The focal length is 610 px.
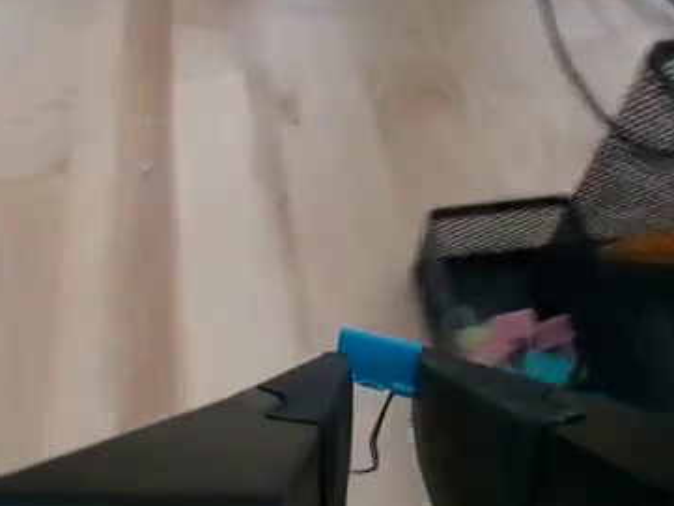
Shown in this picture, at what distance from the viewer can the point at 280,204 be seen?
254mm

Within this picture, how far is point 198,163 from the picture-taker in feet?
0.873

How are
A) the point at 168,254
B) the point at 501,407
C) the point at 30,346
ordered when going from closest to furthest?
the point at 501,407 → the point at 30,346 → the point at 168,254

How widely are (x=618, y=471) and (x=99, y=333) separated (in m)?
0.201

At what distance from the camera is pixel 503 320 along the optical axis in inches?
8.66

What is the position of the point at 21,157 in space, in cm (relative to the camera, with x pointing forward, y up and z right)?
(26.2, 4.2, -13.9)

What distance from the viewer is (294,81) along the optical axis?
0.300 meters

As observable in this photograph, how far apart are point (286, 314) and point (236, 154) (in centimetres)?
8.5

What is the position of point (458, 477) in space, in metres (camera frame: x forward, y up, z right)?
(0.079, -0.029, 0.016)

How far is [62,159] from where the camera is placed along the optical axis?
26.3 cm

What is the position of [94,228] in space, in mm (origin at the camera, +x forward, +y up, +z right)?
(242, 10, -99)

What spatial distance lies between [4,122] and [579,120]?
270 millimetres

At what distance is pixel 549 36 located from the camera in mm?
330

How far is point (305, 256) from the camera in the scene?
240mm

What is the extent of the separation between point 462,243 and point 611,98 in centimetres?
13.9

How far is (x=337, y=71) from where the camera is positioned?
0.305 meters

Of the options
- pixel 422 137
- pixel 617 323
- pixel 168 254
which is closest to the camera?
pixel 617 323

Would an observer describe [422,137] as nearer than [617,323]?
No

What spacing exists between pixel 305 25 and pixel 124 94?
0.339 feet

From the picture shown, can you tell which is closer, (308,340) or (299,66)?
(308,340)

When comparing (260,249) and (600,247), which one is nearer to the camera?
(600,247)

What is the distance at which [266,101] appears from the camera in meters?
0.290

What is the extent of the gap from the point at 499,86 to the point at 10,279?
239 mm
